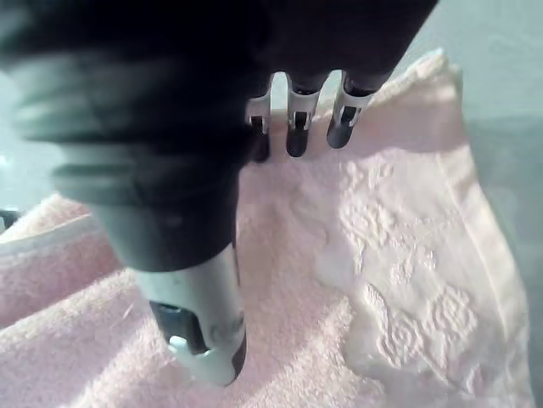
Quick one: depth of point x=161, y=223? Reply in plain English. Answer: Close to 54 millimetres.
Quick one: depth of the pink towel at pixel x=399, y=280? Reply in plain English. Answer: Close to 175 millimetres.
Quick one: depth of point x=401, y=377? Reply in plain English. Answer: Close to 163 millimetres.
Quick one: depth of point x=365, y=189? Reply in plain English. Answer: Close to 189 millimetres.
Quick one: depth of point x=360, y=225? Reply in plain English. Answer: Close to 184 millimetres.
Quick one: depth of point x=522, y=54? Reply in plain English. Answer: Close to 193 millimetres.
Looking at this photo, what's the depth of point x=384, y=37? Reply in plain English. Answer: 67 millimetres.
